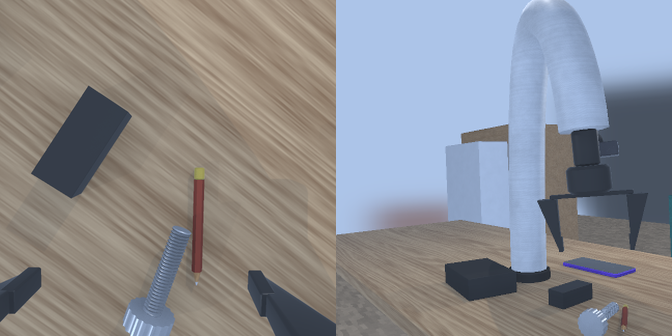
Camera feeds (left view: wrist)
**Question:** What distance separates the pencil at (198, 223) from the camera? Roughly is fine.
**Answer:** 24 centimetres

**Question:** Guess how far pixel (107, 317) is from the lens. Roughly is fine.
**Answer:** 25 centimetres

**Question:** please estimate depth for pixel (23, 101)
Roughly is fine.
**Answer:** 24 centimetres

